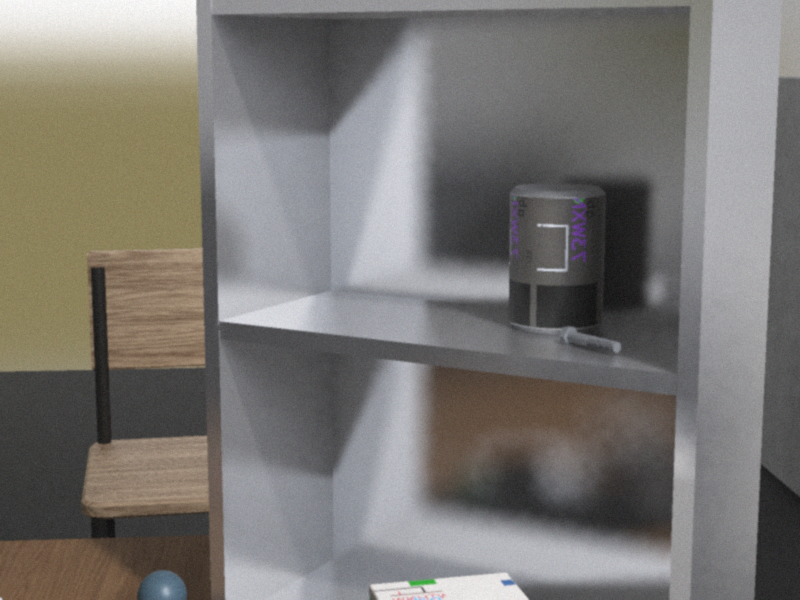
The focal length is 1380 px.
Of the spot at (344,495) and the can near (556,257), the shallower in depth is the can near (556,257).
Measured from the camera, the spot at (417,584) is 85.6 centimetres away.
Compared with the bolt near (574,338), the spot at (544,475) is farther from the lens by 16.6 centimetres.
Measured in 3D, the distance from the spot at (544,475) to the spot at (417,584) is 34.6 centimetres.
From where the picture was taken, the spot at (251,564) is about 118.8 centimetres away.
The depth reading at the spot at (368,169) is 122.3 centimetres.
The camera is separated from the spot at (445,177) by 118.6 centimetres.
